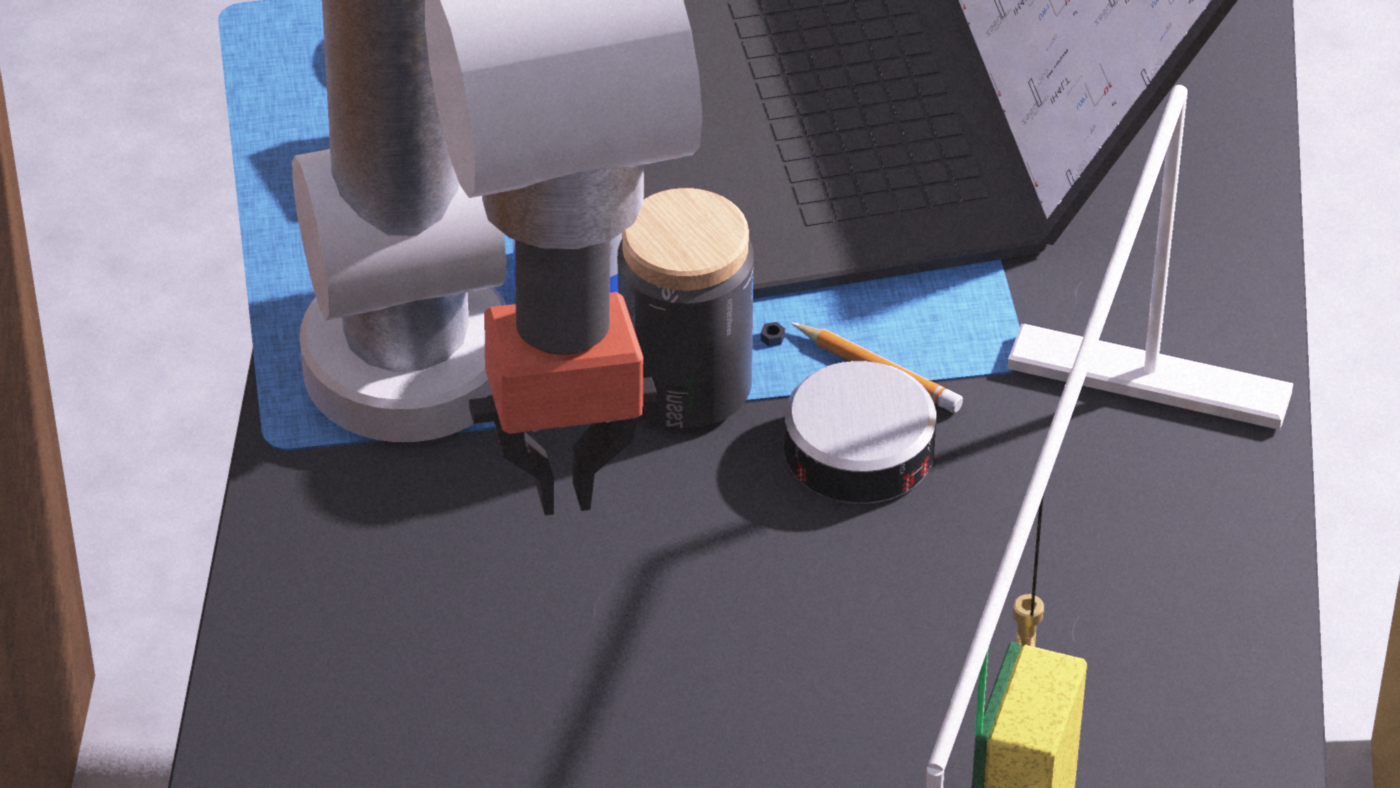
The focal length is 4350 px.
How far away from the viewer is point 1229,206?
2605mm

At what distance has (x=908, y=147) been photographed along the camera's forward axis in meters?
2.62

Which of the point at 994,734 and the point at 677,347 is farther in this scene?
the point at 677,347

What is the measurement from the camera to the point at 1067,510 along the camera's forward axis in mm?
2435

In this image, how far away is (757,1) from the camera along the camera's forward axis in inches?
106.84

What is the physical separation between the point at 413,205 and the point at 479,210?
4.4 cm

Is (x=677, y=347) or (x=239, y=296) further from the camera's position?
(x=239, y=296)

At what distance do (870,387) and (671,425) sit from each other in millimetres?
115

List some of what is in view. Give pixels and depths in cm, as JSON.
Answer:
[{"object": "jar", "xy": [690, 304], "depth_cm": 239.7}, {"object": "pen", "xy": [865, 355], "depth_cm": 250.2}]

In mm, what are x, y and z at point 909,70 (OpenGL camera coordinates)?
(129, 198, -2669)

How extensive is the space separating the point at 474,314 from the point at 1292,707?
20.44 inches

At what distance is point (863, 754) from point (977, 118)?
19.34 inches

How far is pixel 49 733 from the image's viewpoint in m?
3.32

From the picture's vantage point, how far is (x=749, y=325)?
244.5cm

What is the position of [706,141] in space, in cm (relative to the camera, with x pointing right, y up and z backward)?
(0.4, 15.2, -262.5)

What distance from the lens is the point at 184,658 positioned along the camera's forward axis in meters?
3.51

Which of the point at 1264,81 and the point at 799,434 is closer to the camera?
the point at 799,434

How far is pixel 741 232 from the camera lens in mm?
2406
